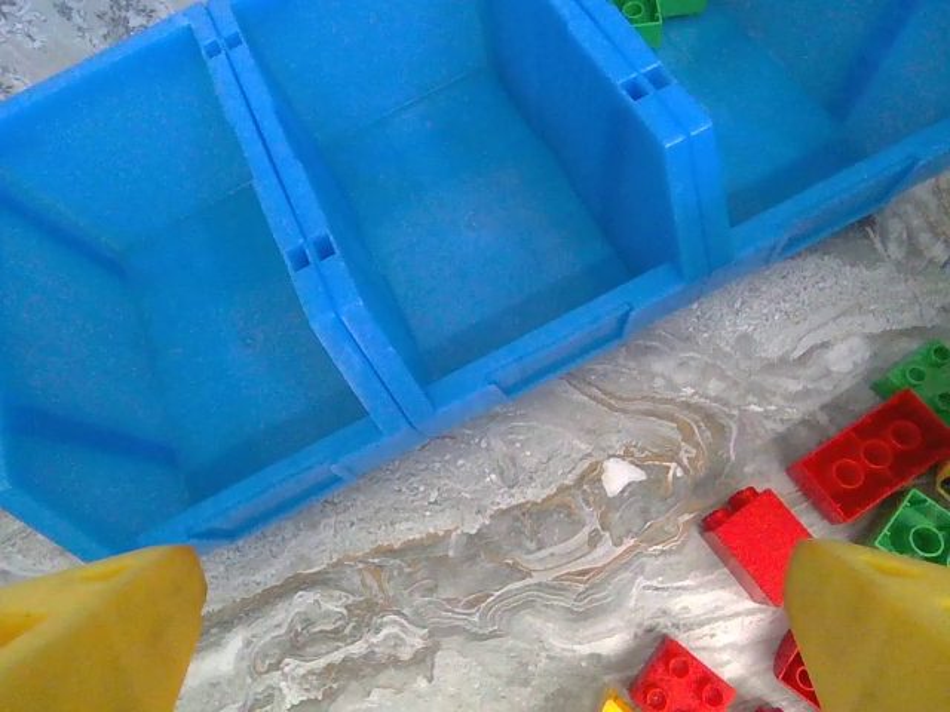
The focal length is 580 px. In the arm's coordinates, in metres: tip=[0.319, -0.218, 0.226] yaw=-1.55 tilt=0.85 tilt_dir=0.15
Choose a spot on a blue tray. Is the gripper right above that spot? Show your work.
Blue tray: at (356, 341)
Where the gripper would land: (551, 590)
Error right in the image ≈ -0.065 m
Error up in the image ≈ 0.087 m
Image right, in the arm's axes = (cos(yaw), sin(yaw)) = (cos(-1.55), sin(-1.55)) = (0.021, -1.000)
Image up, in the arm's axes = (-sin(yaw), cos(yaw)) = (1.000, 0.021)
Move = error right × image right + error up × image up = -0.065 × (0.021, -1.000) + 0.087 × (1.000, 0.021) = (0.086, 0.067) m
Goal = tip + move = (0.319, -0.218) + (0.086, 0.067) = (0.405, -0.151) m
Length of the move = √(0.086² + 0.067²) = 0.109 m
Lined up (within 0.02 m)? 0.109 ≥ 0.02, so no
